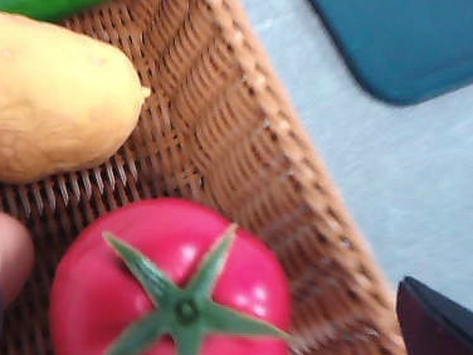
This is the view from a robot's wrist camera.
[request] Scanning the image from left to right, is the potato at (10, 95) passed before the tomato at (174, 326)?
[reply] Yes.
[request] With the photo rotated by one half turn, is the potato at (10, 95) to the right or left of the tomato at (174, 326)?
[reply] Right.
